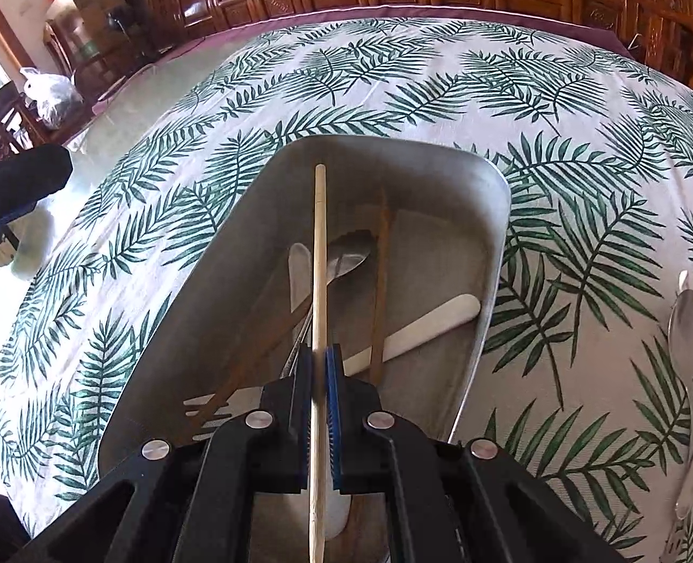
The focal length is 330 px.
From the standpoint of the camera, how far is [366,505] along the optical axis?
121mm

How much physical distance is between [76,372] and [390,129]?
0.318 metres

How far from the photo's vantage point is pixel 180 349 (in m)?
0.134

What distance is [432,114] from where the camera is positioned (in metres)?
0.247

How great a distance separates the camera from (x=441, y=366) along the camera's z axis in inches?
5.76

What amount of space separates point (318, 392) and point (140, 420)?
0.082 meters

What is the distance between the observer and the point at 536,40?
31.5cm

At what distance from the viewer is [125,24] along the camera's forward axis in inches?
37.30

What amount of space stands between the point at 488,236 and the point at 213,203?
202mm

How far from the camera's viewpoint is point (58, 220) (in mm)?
319

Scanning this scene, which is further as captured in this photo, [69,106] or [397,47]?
[69,106]

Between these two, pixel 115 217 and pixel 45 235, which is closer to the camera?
pixel 115 217

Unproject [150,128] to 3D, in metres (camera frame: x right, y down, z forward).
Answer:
(-0.274, -0.218, 0.372)

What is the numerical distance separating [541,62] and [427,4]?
0.831 metres

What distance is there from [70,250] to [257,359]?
0.286 m

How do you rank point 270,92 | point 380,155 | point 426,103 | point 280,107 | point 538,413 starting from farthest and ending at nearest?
point 270,92, point 280,107, point 426,103, point 380,155, point 538,413

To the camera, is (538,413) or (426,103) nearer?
(538,413)

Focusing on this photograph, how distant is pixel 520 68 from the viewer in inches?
10.87

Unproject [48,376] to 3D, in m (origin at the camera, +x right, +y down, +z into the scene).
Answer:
(-0.251, 0.085, 0.188)

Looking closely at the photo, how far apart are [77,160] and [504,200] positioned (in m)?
0.646

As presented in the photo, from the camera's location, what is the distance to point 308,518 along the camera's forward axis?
120 millimetres

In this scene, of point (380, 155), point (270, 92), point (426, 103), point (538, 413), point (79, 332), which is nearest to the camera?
point (538, 413)

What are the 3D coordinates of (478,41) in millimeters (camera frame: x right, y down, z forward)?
(184, -313, 326)
